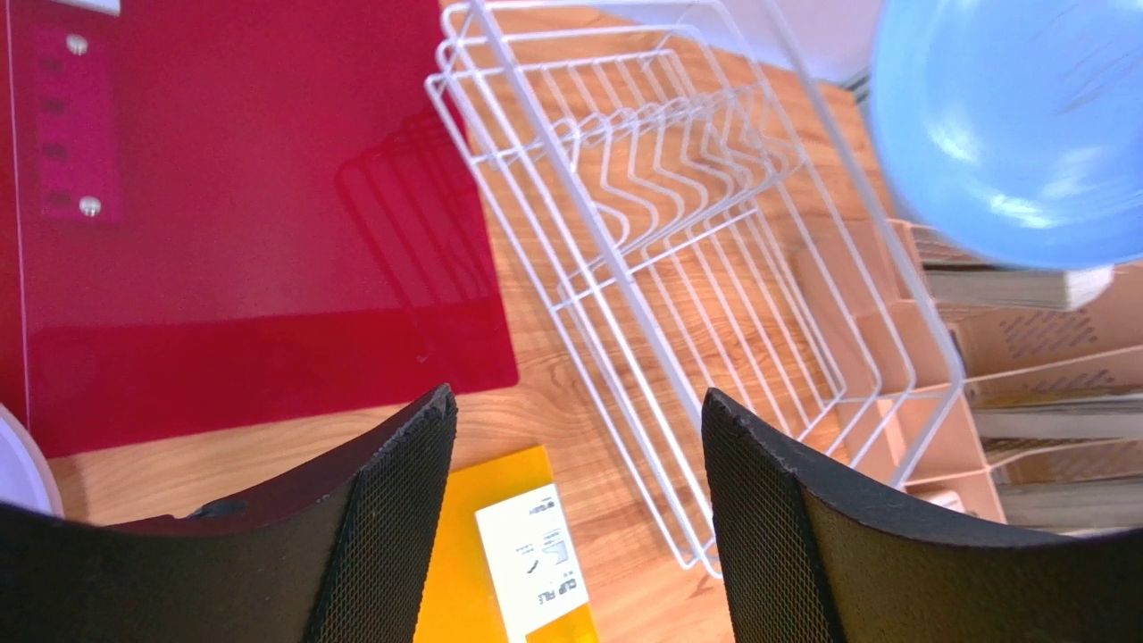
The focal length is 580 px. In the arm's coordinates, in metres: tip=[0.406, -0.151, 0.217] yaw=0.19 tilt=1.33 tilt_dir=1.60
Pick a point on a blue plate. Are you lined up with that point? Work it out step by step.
Blue plate: at (1005, 83)
Going straight down, the gripper lands at: (373, 489)
Gap right in the image ≈ 0.222 m
Gap up in the image ≈ 0.189 m
Image right, in the arm's axes = (cos(yaw), sin(yaw)) = (cos(0.19), sin(0.19)) = (0.982, 0.189)
Image up, in the arm's axes = (-sin(yaw), cos(yaw)) = (-0.189, 0.982)
Move = gap right · image right + gap up · image up = 0.222 · (0.982, 0.189) + 0.189 · (-0.189, 0.982) = (0.182, 0.228) m
Goal = tip + move = (0.406, -0.151) + (0.182, 0.228) = (0.588, 0.077) m
Length of the move = √(0.182² + 0.228²) = 0.292 m
Lined up (within 0.02 m)? 0.292 ≥ 0.02, so no
